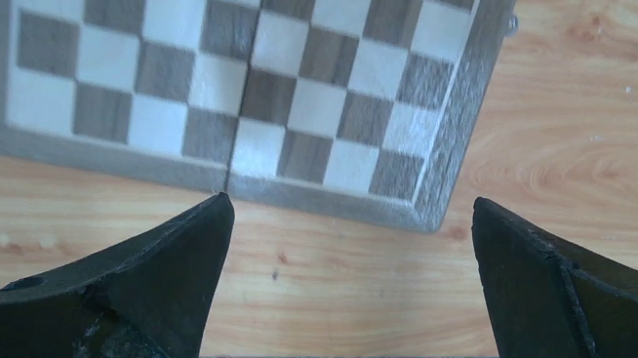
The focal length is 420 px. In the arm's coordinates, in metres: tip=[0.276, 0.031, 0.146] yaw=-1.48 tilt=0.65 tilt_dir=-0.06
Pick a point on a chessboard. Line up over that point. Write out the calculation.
Chessboard: pixel (225, 46)
Where the gripper would land: (329, 140)
Error right in the image ≈ -0.058 m
Error up in the image ≈ 0.056 m
Image right, in the arm's axes = (cos(yaw), sin(yaw)) = (cos(-1.48), sin(-1.48)) = (0.091, -0.996)
Image up, in the arm's axes = (-sin(yaw), cos(yaw)) = (0.996, 0.091)
Move = error right × image right + error up × image up = -0.058 × (0.091, -0.996) + 0.056 × (0.996, 0.091) = (0.050, 0.063) m
Goal = tip + move = (0.276, 0.031) + (0.050, 0.063) = (0.326, 0.094) m
Distance to move = √(0.050² + 0.063²) = 0.080 m
Lined up before the move (within 0.02 m)? 0.080 ≥ 0.02, so no
